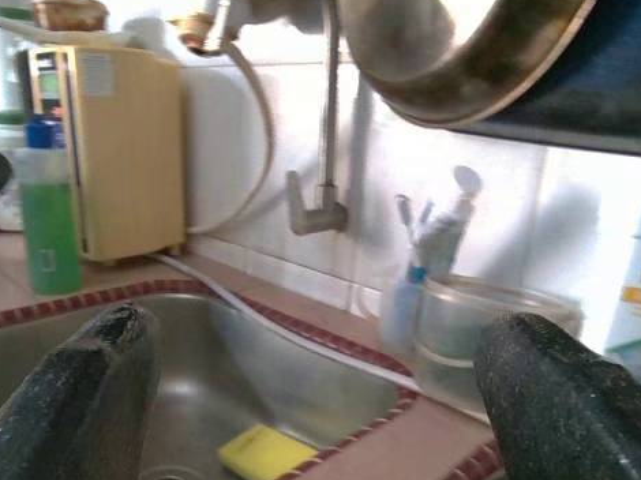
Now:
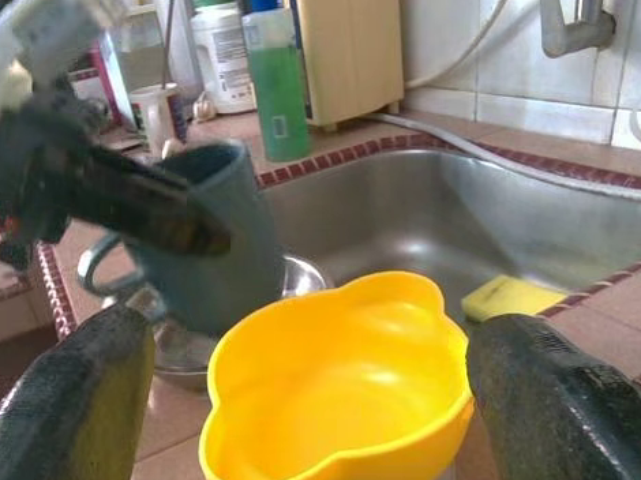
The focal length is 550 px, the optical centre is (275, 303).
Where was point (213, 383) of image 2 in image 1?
out of view
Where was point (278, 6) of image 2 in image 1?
[58, 145]
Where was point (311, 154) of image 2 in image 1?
[80, 290]
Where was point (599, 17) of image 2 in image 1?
[334, 207]
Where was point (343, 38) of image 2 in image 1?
[123, 183]
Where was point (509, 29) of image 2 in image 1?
[270, 201]
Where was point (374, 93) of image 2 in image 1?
[153, 235]
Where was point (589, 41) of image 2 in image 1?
[328, 225]
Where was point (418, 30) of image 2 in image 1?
[198, 184]
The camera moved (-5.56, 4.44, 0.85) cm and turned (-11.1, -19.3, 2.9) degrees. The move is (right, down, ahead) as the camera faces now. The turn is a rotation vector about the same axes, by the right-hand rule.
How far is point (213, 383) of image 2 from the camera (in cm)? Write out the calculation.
Same point in image 1: out of view, so can't triangulate
Depth by eye: about 22.5 cm
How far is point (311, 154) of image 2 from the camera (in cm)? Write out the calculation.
Same point in image 1: (80, 290)
Lens distortion: small
Without the rotation = (80, 290) rotated by (11.1, 19.3, -2.9) degrees = (268, 190)
Shift in x = 268 - 311 = -43 px
Pixels from centre = 268 - 275 = -7 px
Depth = (focal length * move right - pixels from centre * move ahead) / shift = (550 * (-5.56) - (-7) * 0.85) / (-43) = (-3058 - (-5.95)) / (-43) = -3052.05 / (-43) = 71.0 cm
